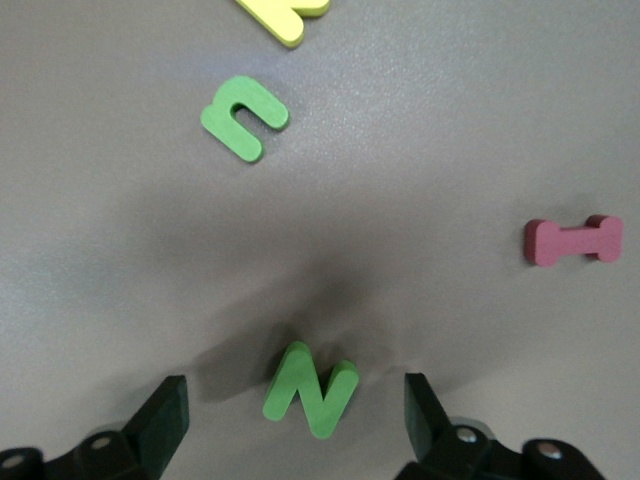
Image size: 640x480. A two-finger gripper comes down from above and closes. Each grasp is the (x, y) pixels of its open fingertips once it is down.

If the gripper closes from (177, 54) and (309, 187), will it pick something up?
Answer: Yes

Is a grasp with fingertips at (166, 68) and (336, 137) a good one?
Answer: Yes

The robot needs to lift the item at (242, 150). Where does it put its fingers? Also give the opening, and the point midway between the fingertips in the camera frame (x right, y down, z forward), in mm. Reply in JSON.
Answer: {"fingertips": [[194, 73], [299, 162]], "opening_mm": 46, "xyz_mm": [-26, -42, 134]}

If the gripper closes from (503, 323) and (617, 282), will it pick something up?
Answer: No

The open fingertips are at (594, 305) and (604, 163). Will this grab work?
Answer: Yes

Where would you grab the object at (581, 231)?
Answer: [[501, 236], [632, 242]]

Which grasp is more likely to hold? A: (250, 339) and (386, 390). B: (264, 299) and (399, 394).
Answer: A

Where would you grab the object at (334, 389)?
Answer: [[247, 361], [368, 411]]

